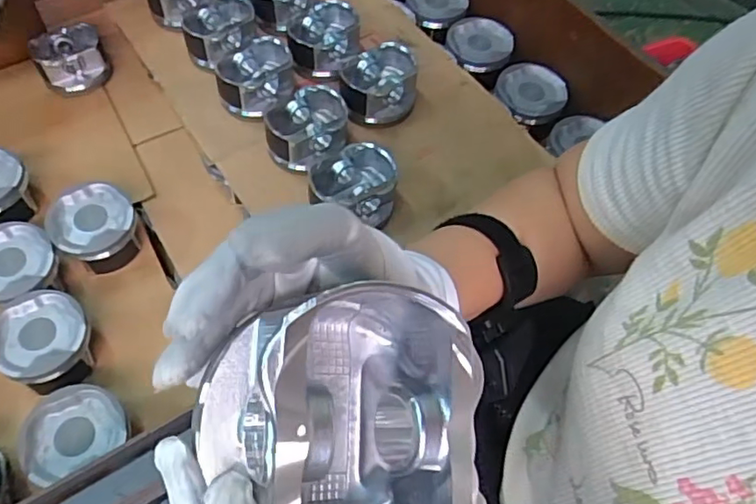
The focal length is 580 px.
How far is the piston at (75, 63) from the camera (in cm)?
81.9
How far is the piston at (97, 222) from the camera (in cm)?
65.4
